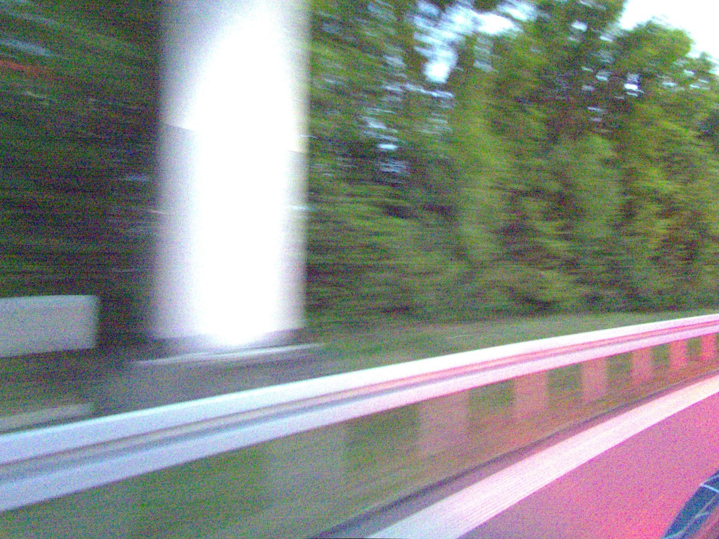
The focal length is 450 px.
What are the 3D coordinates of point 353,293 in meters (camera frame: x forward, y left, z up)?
(8.04, 0.10, -0.41)

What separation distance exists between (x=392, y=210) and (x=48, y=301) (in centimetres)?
730

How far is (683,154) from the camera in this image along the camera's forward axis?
2018cm

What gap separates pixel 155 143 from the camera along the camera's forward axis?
485 centimetres

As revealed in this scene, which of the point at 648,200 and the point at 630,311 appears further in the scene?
the point at 648,200

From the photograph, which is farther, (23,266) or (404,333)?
(404,333)

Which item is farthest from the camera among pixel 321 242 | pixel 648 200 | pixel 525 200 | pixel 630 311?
pixel 648 200

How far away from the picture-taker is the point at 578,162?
1364cm

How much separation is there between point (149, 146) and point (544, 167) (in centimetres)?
1113

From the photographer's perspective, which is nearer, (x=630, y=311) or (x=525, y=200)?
(x=525, y=200)

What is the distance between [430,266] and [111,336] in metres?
6.05

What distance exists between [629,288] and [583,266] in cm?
234

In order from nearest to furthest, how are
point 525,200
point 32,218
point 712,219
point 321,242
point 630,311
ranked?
1. point 32,218
2. point 321,242
3. point 525,200
4. point 630,311
5. point 712,219

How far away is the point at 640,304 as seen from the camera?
1574 cm

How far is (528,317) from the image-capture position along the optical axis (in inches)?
441

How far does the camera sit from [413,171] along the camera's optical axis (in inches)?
372

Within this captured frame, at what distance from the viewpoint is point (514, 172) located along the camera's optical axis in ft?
38.9

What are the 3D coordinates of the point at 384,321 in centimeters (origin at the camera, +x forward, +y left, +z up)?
(873, -49, -98)

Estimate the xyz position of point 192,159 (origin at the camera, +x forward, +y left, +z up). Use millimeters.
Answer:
(4034, 1519, 962)

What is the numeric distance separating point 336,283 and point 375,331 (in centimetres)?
110

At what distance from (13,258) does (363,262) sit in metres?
4.84

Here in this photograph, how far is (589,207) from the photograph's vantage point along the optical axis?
13129 mm

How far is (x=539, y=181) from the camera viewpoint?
40.7 feet
